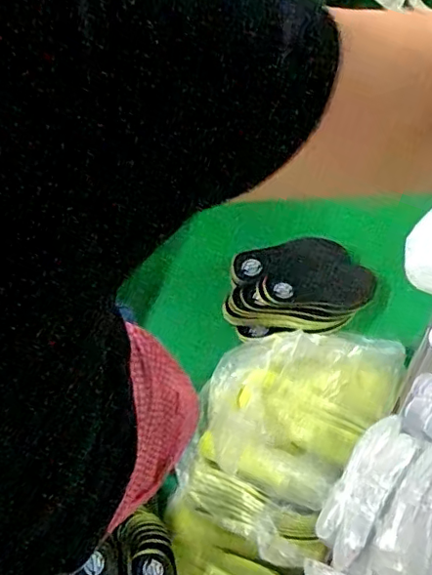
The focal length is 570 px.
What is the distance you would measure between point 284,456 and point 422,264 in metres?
0.434

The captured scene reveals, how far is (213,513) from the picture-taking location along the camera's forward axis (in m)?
1.095

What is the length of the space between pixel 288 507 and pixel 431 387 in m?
0.341

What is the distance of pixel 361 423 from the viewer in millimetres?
1070

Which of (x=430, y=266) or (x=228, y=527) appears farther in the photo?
(x=228, y=527)

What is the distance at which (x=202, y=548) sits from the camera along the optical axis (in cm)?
107.1

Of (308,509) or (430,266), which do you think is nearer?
(430,266)

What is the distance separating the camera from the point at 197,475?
1.117 m

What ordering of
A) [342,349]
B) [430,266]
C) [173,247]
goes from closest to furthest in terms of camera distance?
1. [430,266]
2. [342,349]
3. [173,247]

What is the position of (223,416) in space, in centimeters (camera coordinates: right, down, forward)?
(1.4, 24.9, 109.1)

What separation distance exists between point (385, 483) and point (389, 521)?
0.065 m

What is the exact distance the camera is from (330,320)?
121.4cm

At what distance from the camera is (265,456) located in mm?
1064

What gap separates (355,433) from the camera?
1.063 meters

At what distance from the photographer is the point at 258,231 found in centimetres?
129.9

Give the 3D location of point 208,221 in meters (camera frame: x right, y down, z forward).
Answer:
(-0.016, -0.152, 1.319)

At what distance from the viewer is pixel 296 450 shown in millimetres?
1063

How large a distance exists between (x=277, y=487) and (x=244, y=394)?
184 millimetres

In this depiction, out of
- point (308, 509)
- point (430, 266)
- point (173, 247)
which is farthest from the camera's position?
point (173, 247)

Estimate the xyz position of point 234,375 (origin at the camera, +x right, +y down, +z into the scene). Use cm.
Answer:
(3.5, 17.0, 109.3)

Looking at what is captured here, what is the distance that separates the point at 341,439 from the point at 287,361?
0.587ft

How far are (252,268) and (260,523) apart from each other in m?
0.514
